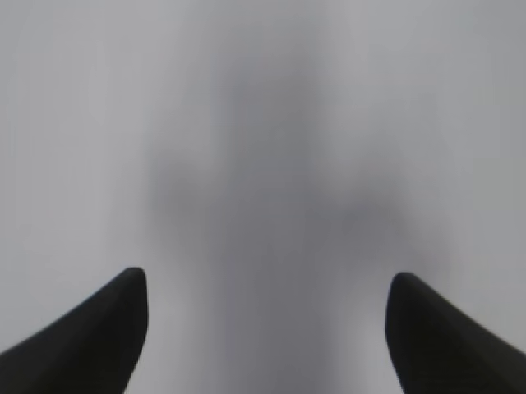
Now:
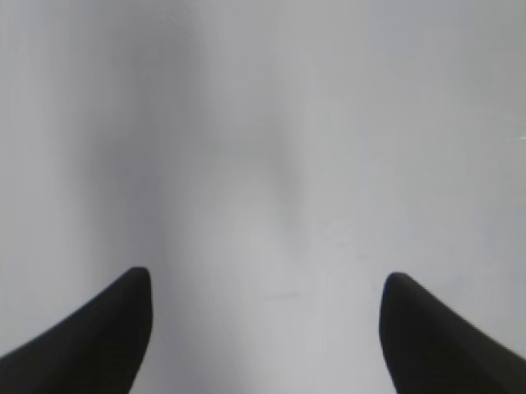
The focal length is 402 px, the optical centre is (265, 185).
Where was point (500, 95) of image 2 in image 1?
out of view
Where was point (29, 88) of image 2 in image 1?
[56, 282]
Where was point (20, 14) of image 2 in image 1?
[56, 184]
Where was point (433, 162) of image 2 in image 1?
out of view
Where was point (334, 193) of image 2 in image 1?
out of view
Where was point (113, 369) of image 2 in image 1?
on the gripper
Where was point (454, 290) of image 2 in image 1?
out of view
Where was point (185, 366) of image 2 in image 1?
out of view
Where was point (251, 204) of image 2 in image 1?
out of view
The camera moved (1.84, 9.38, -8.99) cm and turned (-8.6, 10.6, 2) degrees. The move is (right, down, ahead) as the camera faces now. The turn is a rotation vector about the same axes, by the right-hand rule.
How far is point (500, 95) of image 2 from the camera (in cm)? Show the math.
Match in image 1: out of view, so can't triangulate
Depth by eye ~ 26.3 cm
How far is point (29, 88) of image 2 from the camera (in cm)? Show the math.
Match in image 1: (56, 282)
Lens distortion: small
Without the rotation = (56, 282) rotated by (8.6, -10.6, -2) degrees = (-39, 237)
Disparity in y = 237 - 88 = 149 px
Pixels from centre = 237 - 185 = 52 px
Depth = (focal length * move down - pixels from centre * move ahead) / disparity = (402 * 9.38 - 52 * (-8.99)) / 149 = (3770.76 - (-467.48)) / 149 = 4238.24 / 149 = 28.4 cm
